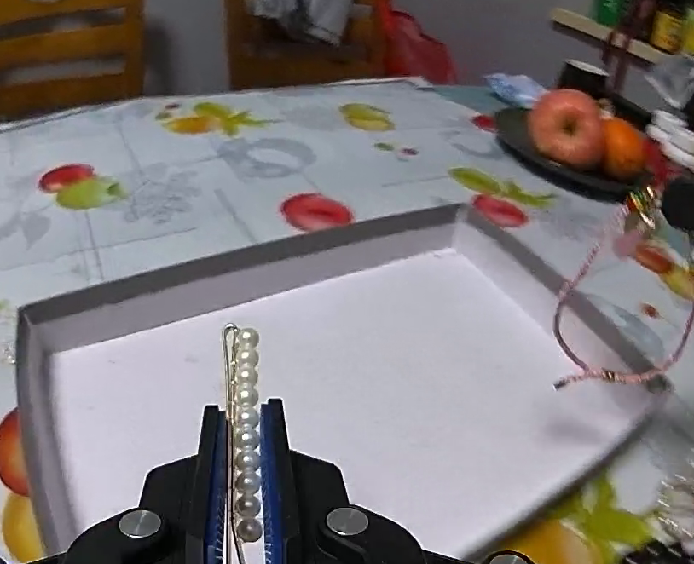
Q1. What distance is pixel x=114, y=180 from the camera at? Give it in m. Reply in plain English.
A1. Its depth is about 0.404 metres.

Q2. Give me the range from the camera to pixel x=500, y=294. Give it in m. Reply in plain English.
A2. Maybe 0.344 metres.

Q3. What's the distance from my viewpoint to pixel x=139, y=384? Give it in m. Reply in plain English.
A3. It's about 0.241 metres away.

Q4. how about pixel x=555, y=207, is it farther than 0.22 metres from the camera
A4. yes

Q5. Nearer to camera: pixel x=523, y=189, or pixel x=387, y=296? Reply in plain English.
A5. Pretty sure it's pixel x=387, y=296.

